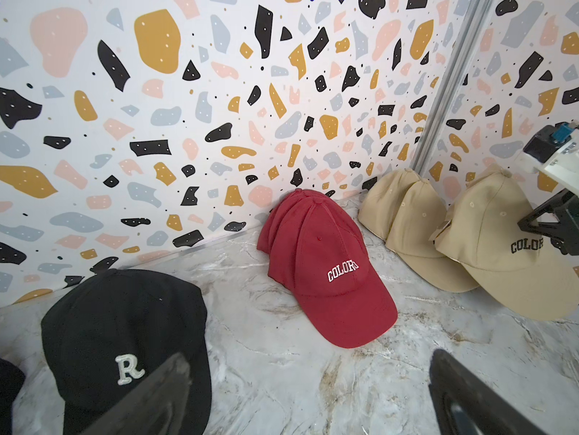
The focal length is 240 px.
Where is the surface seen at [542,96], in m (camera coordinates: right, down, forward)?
(0.502, -0.225, 0.452)

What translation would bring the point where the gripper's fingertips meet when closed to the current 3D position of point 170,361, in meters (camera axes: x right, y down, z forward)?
(-0.049, -0.006, -0.005)

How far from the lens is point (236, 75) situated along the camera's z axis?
15.34 inches

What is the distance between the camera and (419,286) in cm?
44.7

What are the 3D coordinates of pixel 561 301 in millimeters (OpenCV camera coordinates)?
(428, 123, 345)

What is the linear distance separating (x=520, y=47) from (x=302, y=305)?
634mm

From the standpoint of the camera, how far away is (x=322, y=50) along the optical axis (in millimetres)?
422

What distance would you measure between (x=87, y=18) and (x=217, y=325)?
400 mm

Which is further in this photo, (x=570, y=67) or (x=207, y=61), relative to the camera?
(x=570, y=67)

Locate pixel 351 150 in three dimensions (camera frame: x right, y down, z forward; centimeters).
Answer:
(15.1, -14.9, 58.1)

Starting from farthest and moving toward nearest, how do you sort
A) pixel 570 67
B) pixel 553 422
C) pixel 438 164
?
pixel 438 164 → pixel 570 67 → pixel 553 422

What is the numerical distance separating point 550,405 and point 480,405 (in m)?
0.45

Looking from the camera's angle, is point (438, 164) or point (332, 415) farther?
point (438, 164)

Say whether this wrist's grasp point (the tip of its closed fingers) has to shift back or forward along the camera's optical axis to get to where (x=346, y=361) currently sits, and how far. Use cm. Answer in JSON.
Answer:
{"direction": "forward", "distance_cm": 26.0}

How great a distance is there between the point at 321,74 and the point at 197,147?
0.25 m

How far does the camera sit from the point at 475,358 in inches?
13.94

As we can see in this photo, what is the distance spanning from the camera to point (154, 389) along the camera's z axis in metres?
0.08

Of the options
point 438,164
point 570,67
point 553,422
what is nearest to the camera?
point 553,422

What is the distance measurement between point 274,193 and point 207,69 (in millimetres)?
254

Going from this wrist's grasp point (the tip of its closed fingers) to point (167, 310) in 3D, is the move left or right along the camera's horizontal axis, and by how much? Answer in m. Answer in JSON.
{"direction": "left", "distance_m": 0.172}

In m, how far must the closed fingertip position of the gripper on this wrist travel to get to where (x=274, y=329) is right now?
0.32

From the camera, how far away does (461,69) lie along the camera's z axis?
55.1 centimetres

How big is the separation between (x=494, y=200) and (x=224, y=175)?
470 millimetres

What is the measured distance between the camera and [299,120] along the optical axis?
0.48m

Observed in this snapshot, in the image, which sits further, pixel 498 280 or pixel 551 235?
pixel 498 280

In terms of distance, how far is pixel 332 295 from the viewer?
0.39 metres

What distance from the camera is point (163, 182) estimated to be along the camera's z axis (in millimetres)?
434
